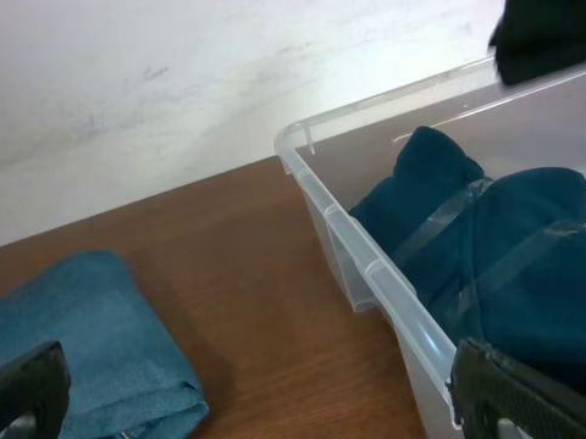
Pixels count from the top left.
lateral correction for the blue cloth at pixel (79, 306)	Left.
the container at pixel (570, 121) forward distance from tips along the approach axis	11.4 inches.
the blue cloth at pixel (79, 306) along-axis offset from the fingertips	7.7 inches.
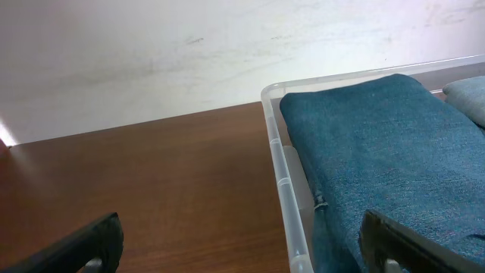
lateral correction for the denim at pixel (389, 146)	Right.
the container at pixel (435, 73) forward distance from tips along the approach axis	9.6 inches.
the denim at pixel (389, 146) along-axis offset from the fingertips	4.3 inches.
